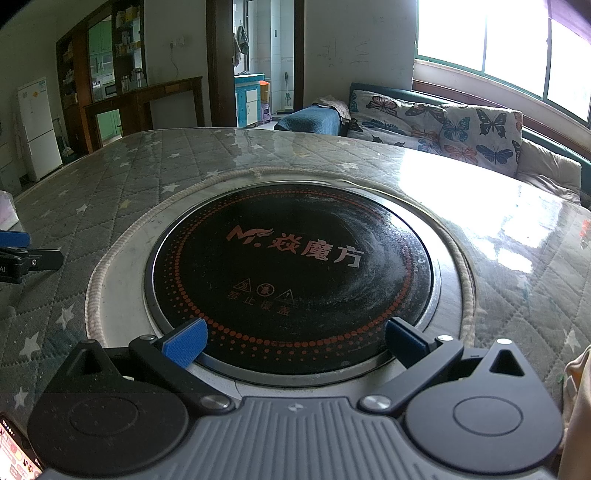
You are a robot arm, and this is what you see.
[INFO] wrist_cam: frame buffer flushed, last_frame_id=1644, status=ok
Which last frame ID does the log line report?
The log line reports a last frame ID of 1644.
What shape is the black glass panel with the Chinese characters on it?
Round, like a disc.
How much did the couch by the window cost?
Can't tell from the photo.
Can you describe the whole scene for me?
A black cooktop is set into a table with a grey quilted, star-patterned cover, and gripper jaws reach in from the bottom of the view. Behind it is a room with a blue couch holding butterfly-print cushions beneath a bright window. On the left there's a white fridge and a dark wooden shelf unit, with a doorway near the middle.
Please compute the straight-line distance between the spot at (x=344, y=91) and the round black induction cooktop @ (x=292, y=270). I need it in centimetres.
191.1
From where this photo was taken, how far away is the spot at (x=344, y=156), in centimetres?
38.3
How far does the round black induction cooktop @ (x=292, y=270) lie from the point of view of this shot, in centimetres?
19.6
Which is closer to where the photo was taken from, the spot at (x=344, y=91) or the spot at (x=518, y=265)?
spot at (x=518, y=265)
